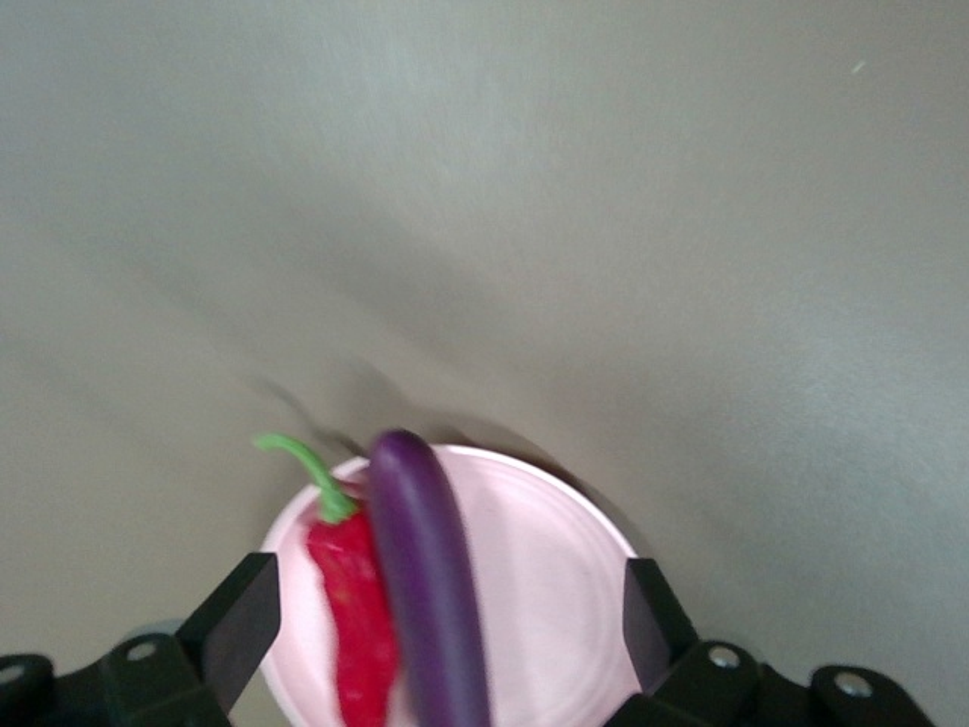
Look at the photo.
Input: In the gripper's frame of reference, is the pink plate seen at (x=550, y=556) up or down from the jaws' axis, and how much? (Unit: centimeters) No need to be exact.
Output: 4cm down
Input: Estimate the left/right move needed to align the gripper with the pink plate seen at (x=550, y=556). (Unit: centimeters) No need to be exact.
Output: 4cm to the right
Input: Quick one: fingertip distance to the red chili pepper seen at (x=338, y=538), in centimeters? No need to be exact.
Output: about 12cm
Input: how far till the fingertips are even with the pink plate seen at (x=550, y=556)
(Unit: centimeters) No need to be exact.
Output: about 12cm
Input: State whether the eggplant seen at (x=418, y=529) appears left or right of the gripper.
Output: left
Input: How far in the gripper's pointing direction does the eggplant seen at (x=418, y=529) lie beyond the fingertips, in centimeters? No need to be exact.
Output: about 8cm
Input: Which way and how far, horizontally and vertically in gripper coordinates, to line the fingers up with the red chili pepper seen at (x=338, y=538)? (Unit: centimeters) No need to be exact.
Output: 6cm to the left, 2cm down
